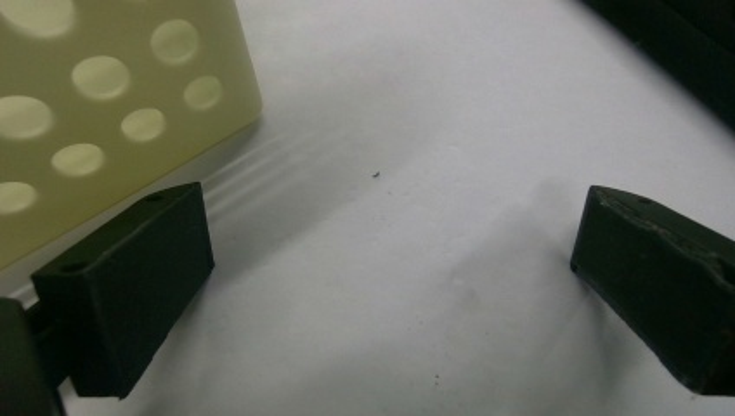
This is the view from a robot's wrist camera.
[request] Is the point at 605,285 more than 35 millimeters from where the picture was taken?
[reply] Yep
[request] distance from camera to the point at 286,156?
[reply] ~108 millimeters
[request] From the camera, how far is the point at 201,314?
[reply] ~91 millimeters
